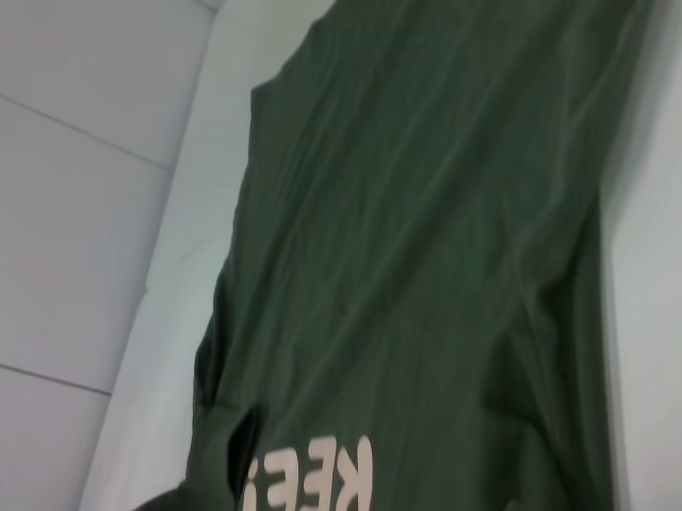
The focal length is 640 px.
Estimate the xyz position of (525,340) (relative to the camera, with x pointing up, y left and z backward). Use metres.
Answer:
(-0.036, -0.079, -0.287)

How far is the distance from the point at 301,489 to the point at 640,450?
236mm

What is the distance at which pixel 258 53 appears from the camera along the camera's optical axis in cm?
90.8

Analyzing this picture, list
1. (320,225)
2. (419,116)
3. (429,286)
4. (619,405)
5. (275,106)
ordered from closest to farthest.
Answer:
(619,405)
(429,286)
(419,116)
(320,225)
(275,106)

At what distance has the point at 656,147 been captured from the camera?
0.280 m

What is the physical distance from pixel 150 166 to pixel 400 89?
0.736m

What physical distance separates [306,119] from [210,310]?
9.22 inches

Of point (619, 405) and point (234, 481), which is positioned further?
point (234, 481)

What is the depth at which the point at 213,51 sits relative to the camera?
1172mm

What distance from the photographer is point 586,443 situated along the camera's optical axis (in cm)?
25.2

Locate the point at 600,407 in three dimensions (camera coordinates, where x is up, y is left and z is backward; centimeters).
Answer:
(-5.8, -9.9, -25.5)

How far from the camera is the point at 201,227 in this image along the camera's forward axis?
861 millimetres

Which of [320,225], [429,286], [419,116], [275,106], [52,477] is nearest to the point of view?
[429,286]

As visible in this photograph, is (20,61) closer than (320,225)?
No

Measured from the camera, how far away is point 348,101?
565 mm

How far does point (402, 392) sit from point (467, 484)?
82mm

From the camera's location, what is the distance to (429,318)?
1.162 feet

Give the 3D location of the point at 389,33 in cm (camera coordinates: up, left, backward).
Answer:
(18.8, -3.5, -54.0)

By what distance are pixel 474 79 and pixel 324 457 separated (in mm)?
256

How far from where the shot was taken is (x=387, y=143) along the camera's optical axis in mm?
481

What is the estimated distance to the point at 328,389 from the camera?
426 mm

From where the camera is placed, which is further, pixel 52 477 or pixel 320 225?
pixel 52 477

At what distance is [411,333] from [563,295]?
106mm
